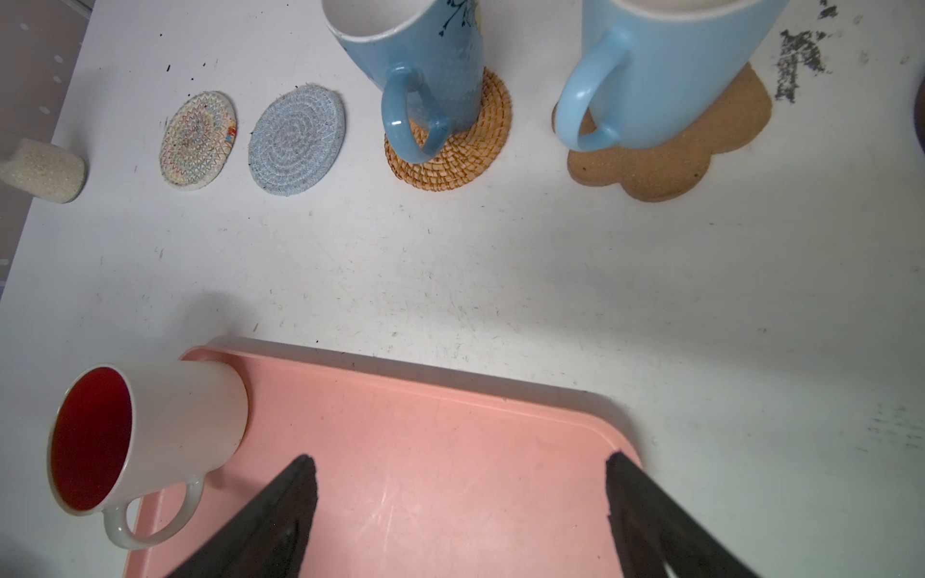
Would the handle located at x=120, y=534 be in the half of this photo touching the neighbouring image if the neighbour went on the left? Yes
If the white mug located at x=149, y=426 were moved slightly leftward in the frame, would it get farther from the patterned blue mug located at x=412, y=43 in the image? Yes
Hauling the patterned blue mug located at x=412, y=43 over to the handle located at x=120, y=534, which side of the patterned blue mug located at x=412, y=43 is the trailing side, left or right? Right
